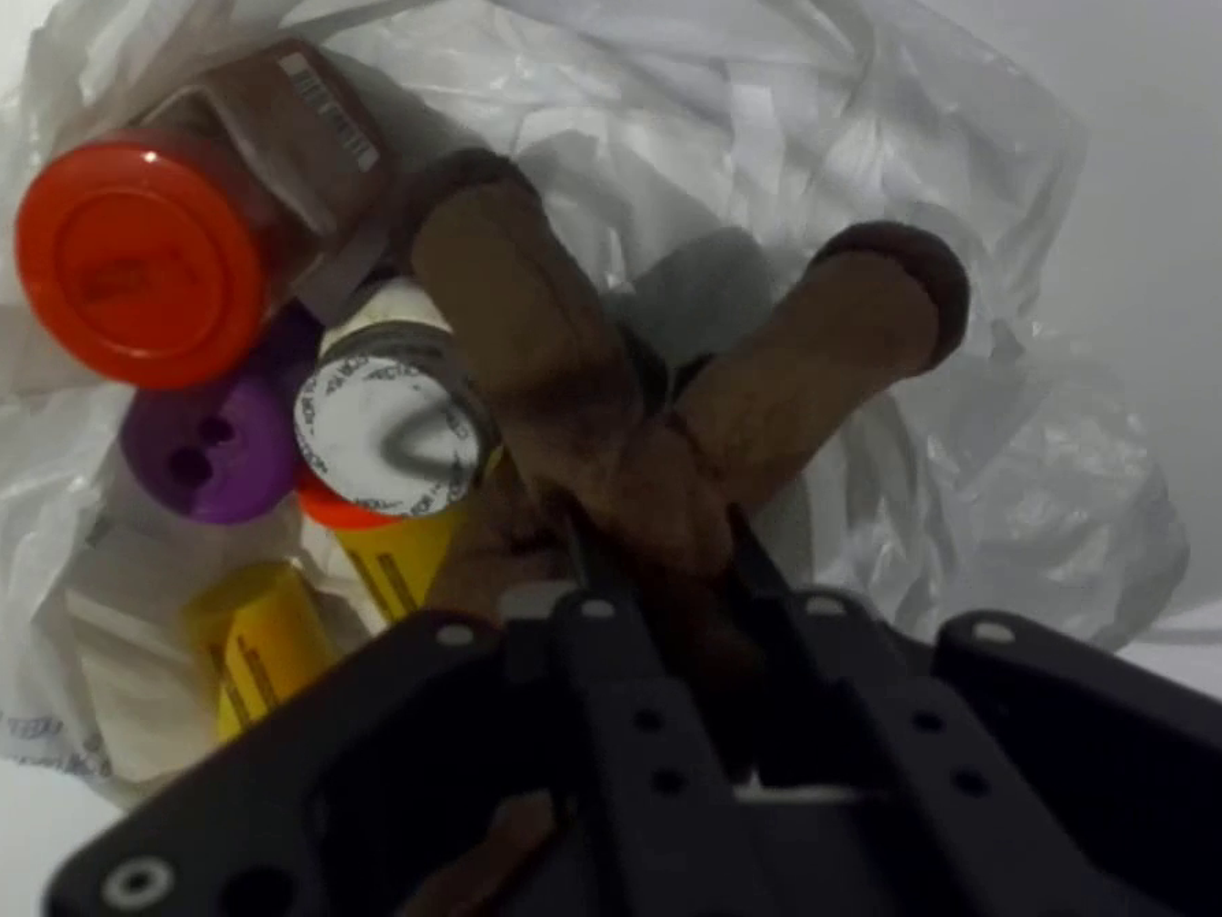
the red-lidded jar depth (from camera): 171 mm
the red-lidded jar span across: 40 mm
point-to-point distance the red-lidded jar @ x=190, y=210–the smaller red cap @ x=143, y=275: 16 mm
